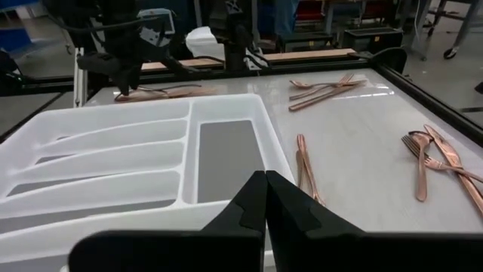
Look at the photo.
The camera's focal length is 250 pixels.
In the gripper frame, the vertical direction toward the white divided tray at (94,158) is down.
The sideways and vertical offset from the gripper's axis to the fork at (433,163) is 0.26 meters right and 0.10 meters down.
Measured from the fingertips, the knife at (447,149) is 0.39 meters away.
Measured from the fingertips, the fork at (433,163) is 0.35 meters away.
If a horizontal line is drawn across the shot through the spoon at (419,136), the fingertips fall below it.
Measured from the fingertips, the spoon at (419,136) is 0.39 meters away.
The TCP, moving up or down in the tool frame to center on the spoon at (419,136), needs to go 0.08 meters down.
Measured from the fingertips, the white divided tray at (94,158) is 0.32 meters away.
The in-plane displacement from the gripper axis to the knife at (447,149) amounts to 0.30 meters right and 0.09 meters down.
